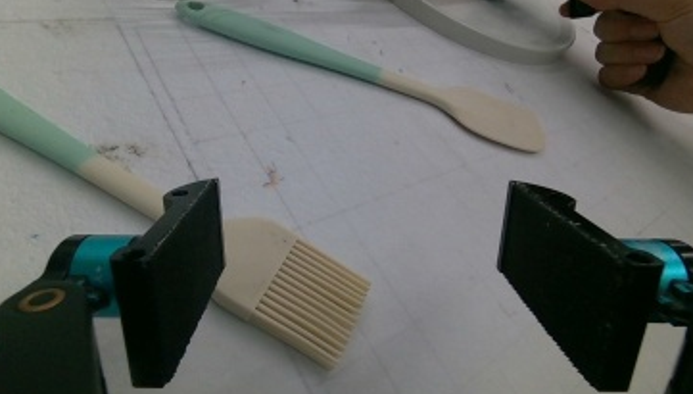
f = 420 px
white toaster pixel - no white toaster in this image
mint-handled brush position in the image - column 290, row 283
